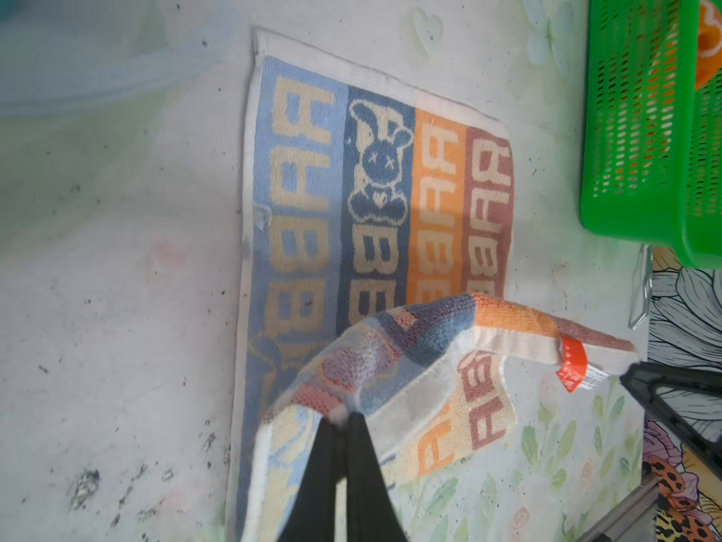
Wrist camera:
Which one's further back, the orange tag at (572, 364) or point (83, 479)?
the orange tag at (572, 364)

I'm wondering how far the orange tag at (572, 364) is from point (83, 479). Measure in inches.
around 10.6 inches

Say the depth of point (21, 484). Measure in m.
around 0.134 meters

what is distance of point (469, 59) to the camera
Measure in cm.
around 27.6 centimeters

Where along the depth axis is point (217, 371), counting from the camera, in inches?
around 7.0 inches

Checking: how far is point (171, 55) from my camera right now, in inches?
around 6.1 inches

